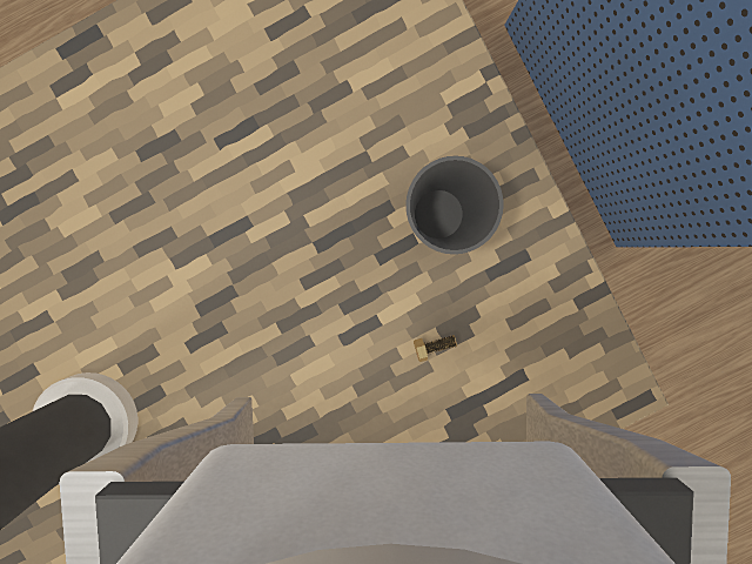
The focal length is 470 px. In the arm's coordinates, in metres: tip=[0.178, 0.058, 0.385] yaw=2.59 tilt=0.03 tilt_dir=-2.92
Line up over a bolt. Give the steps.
Bolt: pixel (432, 346)
Where the gripper would land: (380, 307)
Gap right in the image: about 0.048 m
Gap up in the image: about -0.035 m
Image right, in the arm's axes = (cos(yaw), sin(yaw)) = (cos(2.59), sin(2.59)) = (-0.852, 0.524)
Image up, in the arm's axes = (-sin(yaw), cos(yaw)) = (-0.524, -0.852)
Move = gap right * image right + gap up * image up = 0.048 * (-0.852, 0.524) + (-0.035) * (-0.524, -0.852) = (-0.023, 0.055) m
Target = tip + move = (0.178, 0.058) + (-0.023, 0.055) = (0.155, 0.113) m
Length of the move = sqrt((-0.023)^2 + 0.055^2) = 0.060 m
Lined up already (within 0.02 m)? 0.060 >= 0.02, so no
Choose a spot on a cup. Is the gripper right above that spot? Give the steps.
Cup: pixel (454, 205)
Where the gripper would land: (380, 307)
Gap right in the image: about 0.069 m
Gap up in the image: about 0.093 m
Image right, in the arm's axes = (cos(yaw), sin(yaw)) = (cos(2.59), sin(2.59)) = (-0.852, 0.524)
Image up, in the arm's axes = (-sin(yaw), cos(yaw)) = (-0.524, -0.852)
Move = gap right * image right + gap up * image up = 0.069 * (-0.852, 0.524) + 0.093 * (-0.524, -0.852) = (-0.108, -0.043) m
Target = tip + move = (0.178, 0.058) + (-0.108, -0.043) = (0.070, 0.015) m
Length of the move = sqrt((-0.108)^2 + (-0.043)^2) = 0.116 m
Lined up (within 0.02 m)? 0.116 >= 0.02, so no
